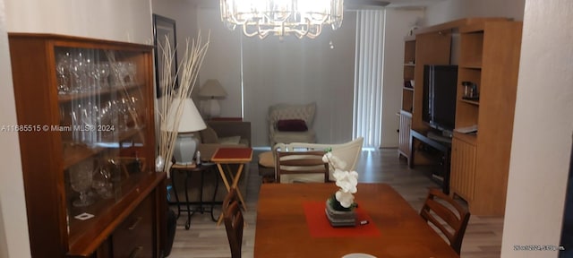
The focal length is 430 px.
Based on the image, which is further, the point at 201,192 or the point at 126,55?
the point at 201,192

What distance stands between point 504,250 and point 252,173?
4.99 m

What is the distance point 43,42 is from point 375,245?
162 centimetres

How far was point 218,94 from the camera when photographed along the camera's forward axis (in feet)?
21.7

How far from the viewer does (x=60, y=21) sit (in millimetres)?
2375

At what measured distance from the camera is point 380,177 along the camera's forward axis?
5.62 metres

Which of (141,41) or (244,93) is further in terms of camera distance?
(244,93)

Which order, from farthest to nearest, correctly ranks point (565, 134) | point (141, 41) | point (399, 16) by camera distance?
point (399, 16) → point (141, 41) → point (565, 134)

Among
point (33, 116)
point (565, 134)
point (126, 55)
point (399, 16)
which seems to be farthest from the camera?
point (399, 16)

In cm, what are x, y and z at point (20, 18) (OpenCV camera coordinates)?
(-125, -52, 200)

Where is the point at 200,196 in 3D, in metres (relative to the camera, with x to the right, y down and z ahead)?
(-0.83, 0.66, 4.15)

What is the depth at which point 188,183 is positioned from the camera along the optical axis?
4203 mm

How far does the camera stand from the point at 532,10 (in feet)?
2.39

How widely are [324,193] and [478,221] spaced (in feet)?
7.03

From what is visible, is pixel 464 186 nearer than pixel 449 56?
Yes

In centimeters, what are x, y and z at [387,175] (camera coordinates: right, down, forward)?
(136, 62, 574)

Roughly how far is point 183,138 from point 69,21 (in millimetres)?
1543

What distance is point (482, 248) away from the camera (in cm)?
347

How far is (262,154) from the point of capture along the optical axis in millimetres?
4898

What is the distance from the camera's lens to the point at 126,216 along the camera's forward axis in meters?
2.29

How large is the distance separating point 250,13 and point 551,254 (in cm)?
225

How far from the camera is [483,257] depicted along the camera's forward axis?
3311 millimetres

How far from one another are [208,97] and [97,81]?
4.57m
